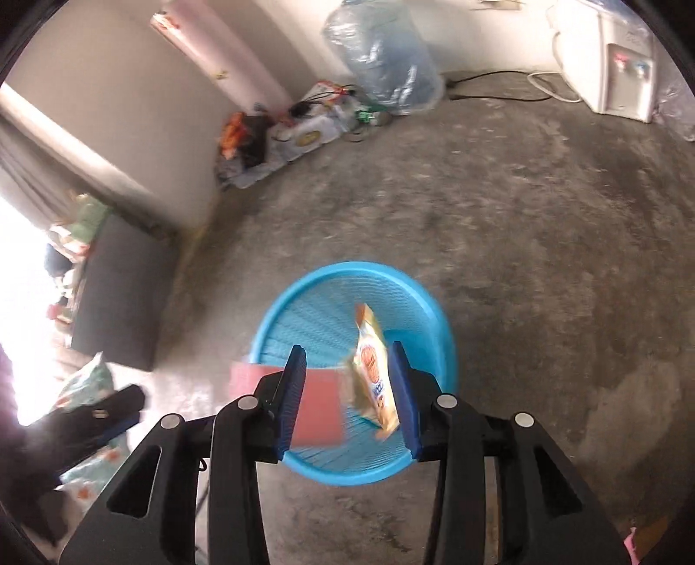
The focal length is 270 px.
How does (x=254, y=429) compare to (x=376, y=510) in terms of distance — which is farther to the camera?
(x=376, y=510)

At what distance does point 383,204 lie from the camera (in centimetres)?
60.9

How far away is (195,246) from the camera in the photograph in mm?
1012

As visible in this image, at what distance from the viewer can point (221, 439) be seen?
6.2 cm

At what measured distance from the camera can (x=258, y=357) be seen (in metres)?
0.334

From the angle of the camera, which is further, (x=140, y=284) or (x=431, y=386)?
(x=140, y=284)

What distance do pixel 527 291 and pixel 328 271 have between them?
346mm

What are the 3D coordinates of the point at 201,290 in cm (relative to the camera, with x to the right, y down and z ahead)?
(-51.0, 1.5, 86.0)

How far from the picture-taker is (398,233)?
55.9 centimetres

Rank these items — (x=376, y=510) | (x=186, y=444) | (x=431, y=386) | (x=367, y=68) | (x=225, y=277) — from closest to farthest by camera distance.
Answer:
1. (x=186, y=444)
2. (x=431, y=386)
3. (x=376, y=510)
4. (x=367, y=68)
5. (x=225, y=277)

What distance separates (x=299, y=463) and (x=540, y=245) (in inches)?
20.61

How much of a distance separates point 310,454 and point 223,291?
0.642m

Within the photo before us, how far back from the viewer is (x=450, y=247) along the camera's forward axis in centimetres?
49.1

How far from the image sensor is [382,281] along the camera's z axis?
30.2cm

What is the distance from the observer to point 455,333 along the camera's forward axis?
431 mm

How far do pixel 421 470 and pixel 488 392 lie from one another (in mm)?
175

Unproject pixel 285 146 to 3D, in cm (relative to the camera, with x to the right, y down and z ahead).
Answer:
(-20.0, -47.7, 80.5)
